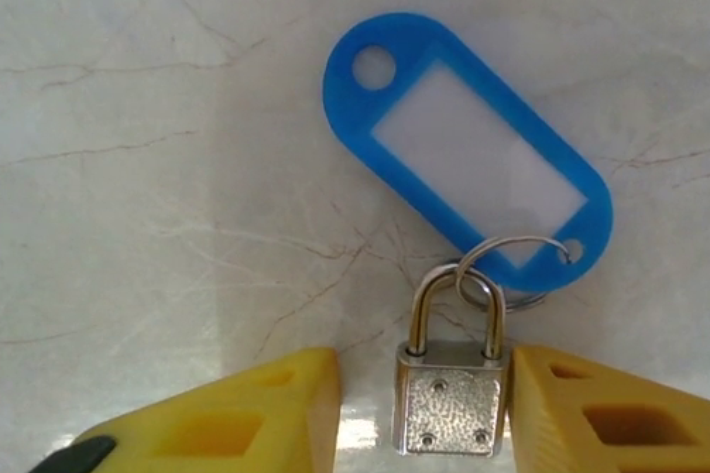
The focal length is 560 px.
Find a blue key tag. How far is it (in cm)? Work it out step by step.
Location: (469, 160)
Edges: (342, 36), (589, 267)
Size in pixels = √((589 - 342)² + (267 - 36)²) = 338 px
Actual size ≈ 5.1 cm
Distance from the camera = focal length · actual size / size in pixels = 560 · 5.1 / 338 = 8.4 cm
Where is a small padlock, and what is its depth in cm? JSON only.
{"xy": [448, 400], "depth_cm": 9.4}
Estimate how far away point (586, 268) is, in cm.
8.6
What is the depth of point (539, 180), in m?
0.08
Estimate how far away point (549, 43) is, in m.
0.08
